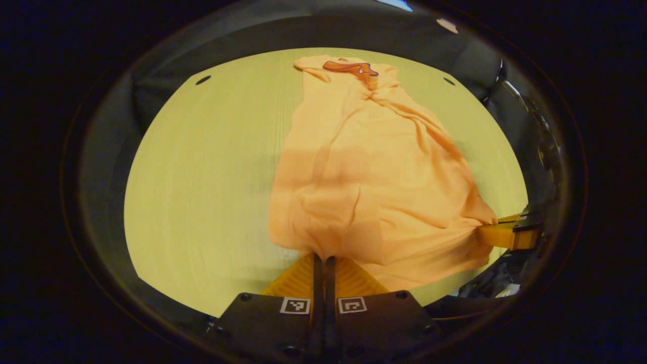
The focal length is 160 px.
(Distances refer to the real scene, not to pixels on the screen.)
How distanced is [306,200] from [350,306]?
14.1 cm

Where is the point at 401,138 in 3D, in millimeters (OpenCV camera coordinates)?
(121, -82, 221)

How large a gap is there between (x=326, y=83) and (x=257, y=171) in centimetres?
25.6

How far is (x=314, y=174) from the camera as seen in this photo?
0.661 feet

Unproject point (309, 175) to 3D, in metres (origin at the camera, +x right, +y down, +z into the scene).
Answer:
(-0.019, -0.013, 0.201)

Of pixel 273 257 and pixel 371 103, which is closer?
pixel 273 257

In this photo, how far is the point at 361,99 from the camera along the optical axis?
25.0 cm

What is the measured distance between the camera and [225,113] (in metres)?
0.255

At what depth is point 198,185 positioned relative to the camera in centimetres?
20.0

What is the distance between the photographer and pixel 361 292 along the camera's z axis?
7.9 centimetres

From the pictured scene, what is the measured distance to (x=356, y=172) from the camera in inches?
7.80

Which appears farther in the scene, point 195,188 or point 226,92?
point 226,92

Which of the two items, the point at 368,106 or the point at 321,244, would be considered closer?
the point at 321,244

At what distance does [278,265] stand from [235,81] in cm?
47.8

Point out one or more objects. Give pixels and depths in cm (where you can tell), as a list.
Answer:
- pale wooden table (202,202): 19.1 cm
- shirt (364,172)

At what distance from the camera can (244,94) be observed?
0.275 meters

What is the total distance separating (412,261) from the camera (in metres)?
0.160

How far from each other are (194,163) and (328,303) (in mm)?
298
